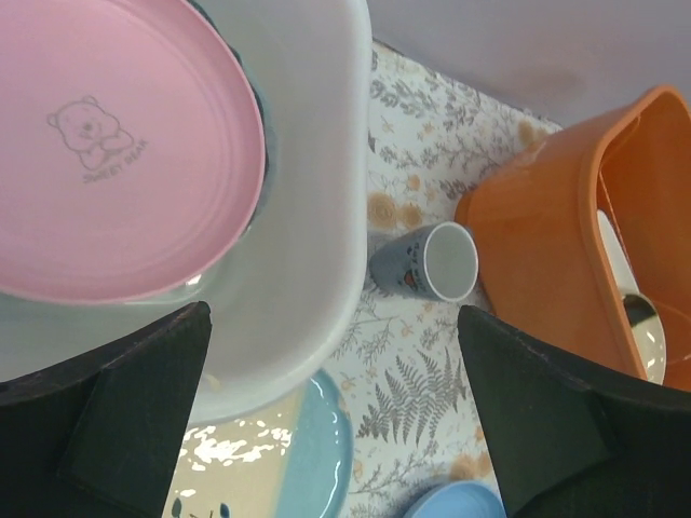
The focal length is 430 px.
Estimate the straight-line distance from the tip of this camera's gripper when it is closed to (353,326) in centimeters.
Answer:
26.5

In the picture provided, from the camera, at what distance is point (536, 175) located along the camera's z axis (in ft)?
1.33

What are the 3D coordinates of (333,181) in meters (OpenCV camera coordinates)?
(-0.002, -0.048, 0.253)

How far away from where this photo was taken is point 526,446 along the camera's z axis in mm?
97

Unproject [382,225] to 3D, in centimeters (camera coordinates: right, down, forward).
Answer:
(4.7, -3.9, 43.6)

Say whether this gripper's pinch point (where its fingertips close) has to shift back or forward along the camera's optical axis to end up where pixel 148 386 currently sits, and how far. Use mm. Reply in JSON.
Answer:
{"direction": "back", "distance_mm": 47}

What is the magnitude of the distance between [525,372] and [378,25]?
424 millimetres

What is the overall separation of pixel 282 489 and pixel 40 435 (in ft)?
1.04

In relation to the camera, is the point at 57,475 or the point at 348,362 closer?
the point at 57,475

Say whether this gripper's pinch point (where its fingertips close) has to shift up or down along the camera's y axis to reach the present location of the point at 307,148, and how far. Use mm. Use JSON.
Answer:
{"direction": "up", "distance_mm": 92}

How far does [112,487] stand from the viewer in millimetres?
87

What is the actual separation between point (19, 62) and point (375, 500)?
0.44m

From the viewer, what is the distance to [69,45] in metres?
0.23

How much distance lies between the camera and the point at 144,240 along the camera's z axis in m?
0.24

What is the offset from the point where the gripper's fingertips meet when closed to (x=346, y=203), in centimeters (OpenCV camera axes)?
(0.7, -5.2, 9.4)

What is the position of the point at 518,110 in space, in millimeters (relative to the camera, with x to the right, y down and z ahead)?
(251, -211, 581)

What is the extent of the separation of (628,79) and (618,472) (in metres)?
0.61

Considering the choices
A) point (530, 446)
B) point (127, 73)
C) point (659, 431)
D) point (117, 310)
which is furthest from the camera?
point (117, 310)

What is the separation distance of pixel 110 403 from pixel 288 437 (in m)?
0.28

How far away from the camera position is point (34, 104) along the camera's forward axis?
223 millimetres

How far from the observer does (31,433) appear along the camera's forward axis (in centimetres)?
6.4

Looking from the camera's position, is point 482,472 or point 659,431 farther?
point 482,472

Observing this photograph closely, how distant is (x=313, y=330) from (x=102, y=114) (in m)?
0.17

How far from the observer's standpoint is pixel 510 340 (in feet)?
0.35

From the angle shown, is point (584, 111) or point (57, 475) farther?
point (584, 111)

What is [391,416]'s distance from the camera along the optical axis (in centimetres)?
42.9

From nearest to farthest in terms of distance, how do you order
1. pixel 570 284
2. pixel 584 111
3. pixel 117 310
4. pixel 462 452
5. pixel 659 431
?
pixel 659 431 < pixel 117 310 < pixel 570 284 < pixel 462 452 < pixel 584 111
